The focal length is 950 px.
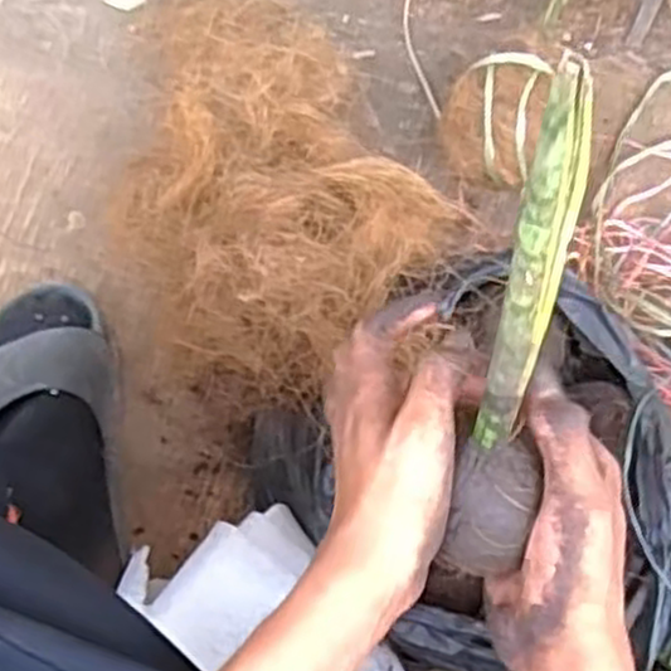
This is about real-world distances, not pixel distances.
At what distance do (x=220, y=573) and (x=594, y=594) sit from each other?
25.3cm

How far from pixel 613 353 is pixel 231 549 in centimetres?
27.1

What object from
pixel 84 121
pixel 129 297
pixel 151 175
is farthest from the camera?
pixel 84 121

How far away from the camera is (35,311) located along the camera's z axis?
678 millimetres

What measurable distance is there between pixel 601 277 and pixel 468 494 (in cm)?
39.4

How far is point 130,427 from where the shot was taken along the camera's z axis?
68.4cm

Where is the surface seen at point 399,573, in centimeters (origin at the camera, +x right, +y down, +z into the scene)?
(2.5, 9.3, 36.6)

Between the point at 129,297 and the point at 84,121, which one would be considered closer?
the point at 129,297

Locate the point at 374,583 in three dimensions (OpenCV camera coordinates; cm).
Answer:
(1.5, 9.5, 36.1)

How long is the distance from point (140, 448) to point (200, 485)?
0.05 metres

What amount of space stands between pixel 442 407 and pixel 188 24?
0.58 m

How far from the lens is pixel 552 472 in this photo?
0.37 meters

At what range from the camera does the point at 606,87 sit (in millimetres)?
833

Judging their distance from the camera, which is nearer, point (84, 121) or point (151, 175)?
point (151, 175)

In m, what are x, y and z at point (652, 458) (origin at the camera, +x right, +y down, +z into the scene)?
(0.184, 0.072, 0.556)

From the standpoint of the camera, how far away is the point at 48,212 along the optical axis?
78.0cm

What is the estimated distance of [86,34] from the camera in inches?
34.55

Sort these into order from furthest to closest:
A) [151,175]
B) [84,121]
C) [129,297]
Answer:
[84,121]
[129,297]
[151,175]

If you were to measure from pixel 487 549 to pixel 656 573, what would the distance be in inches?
7.93

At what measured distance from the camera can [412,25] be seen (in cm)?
88.6

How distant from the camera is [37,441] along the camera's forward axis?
0.58 metres

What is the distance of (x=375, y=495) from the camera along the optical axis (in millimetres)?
372
